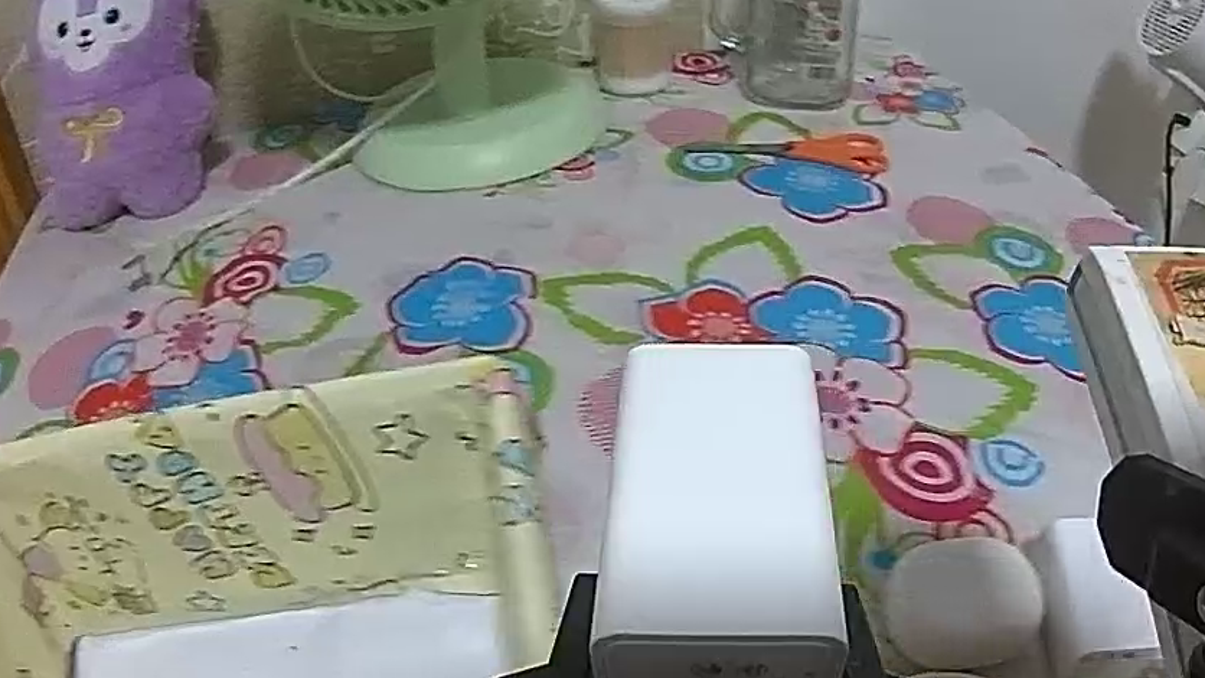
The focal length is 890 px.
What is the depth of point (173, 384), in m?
0.377
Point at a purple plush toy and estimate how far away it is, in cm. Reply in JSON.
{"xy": [123, 104], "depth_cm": 45.4}
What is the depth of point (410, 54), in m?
0.613
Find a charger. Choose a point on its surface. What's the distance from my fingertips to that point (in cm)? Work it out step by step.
Where the fingertips would meet: at (703, 605), depth ≈ 13.1 cm
Charger: at (715, 605), depth ≈ 8.9 cm
Ahead = object depth - fingertip depth = 8.9 - 13.1 = -4.2 cm
Right of the fingertips ≈ 0.1 cm
Down from the fingertips ≈ -1.1 cm
Total distance = sqrt(ahead^2 + right^2 + down^2) = sqrt((-4.2)^2 + 0.1^2 + (-1.1)^2) = 4.3 cm
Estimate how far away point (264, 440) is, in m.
0.232
